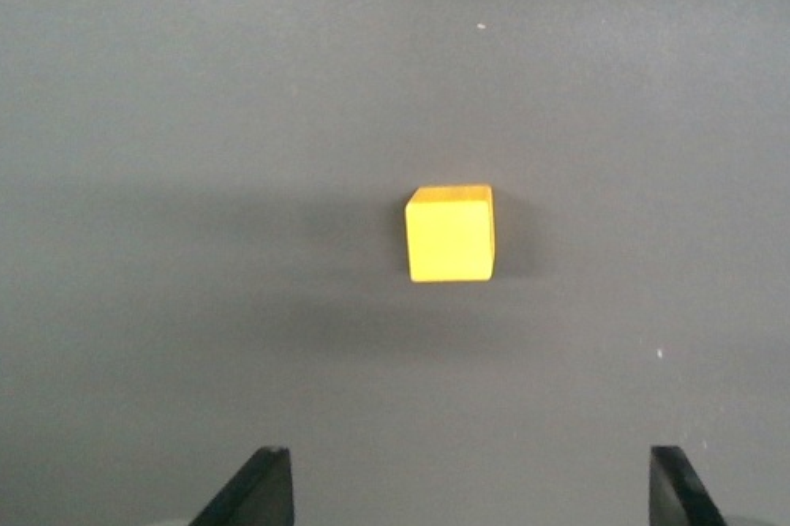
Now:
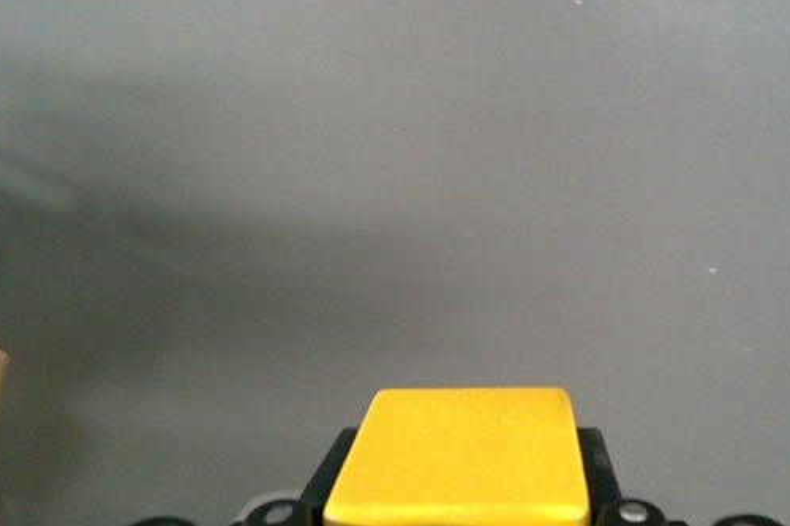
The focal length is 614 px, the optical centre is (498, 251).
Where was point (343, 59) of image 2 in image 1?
[186, 98]
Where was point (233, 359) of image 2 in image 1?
[78, 461]
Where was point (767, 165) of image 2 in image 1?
[723, 227]
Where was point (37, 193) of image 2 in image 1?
out of view
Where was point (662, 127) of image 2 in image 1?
[593, 182]
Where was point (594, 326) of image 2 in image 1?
[517, 419]
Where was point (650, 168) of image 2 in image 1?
[579, 232]
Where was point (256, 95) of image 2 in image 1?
[79, 143]
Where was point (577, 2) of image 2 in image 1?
[480, 26]
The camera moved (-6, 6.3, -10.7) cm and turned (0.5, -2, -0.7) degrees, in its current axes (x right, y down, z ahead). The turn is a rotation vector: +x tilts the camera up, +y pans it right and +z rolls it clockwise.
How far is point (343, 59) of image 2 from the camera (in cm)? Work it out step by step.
Same point in image 1: (186, 98)
Lens distortion: small
Corrected for the turn = (186, 98) rotated by (-0.5, 2, 0.7) degrees = (215, 103)
Parallax in x = 215 - 343 = -128 px
Pixels from centre = 215 - 498 = -283 px
Depth = (focal length * move right - pixels from centre * move ahead) / parallax = (614 * (-6) - (-283) * (-10.7)) / (-128) = (-3684 - 3028.1) / (-128) = -6712.1 / (-128) = 52.4 cm
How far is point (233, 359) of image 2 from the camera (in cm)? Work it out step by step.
Same point in image 1: (78, 461)
Lens distortion: small
Corrected for the turn = (78, 461) rotated by (-0.5, 2, 0.7) degrees = (105, 457)
Parallax in x = 105 - 233 = -128 px
Pixels from centre = 105 - 498 = -393 px
Depth = (focal length * move right - pixels from centre * move ahead) / parallax = (614 * (-6) - (-393) * (-10.7)) / (-128) = (-3684 - 4205.1) / (-128) = -7889.1 / (-128) = 61.6 cm
